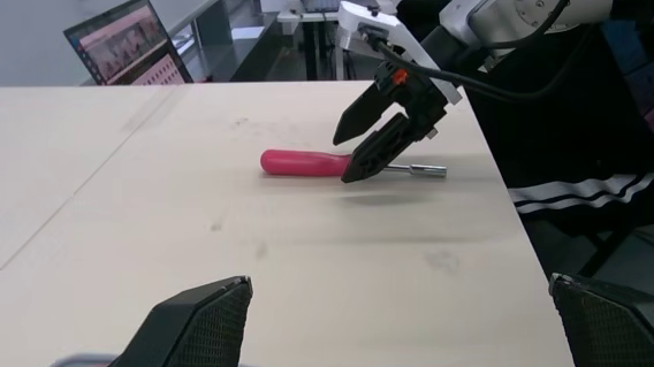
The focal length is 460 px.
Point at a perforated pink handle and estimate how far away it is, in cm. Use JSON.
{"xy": [278, 162], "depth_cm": 40.9}
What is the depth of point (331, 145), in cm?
46.1
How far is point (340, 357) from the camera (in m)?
0.253
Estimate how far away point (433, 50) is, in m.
0.360
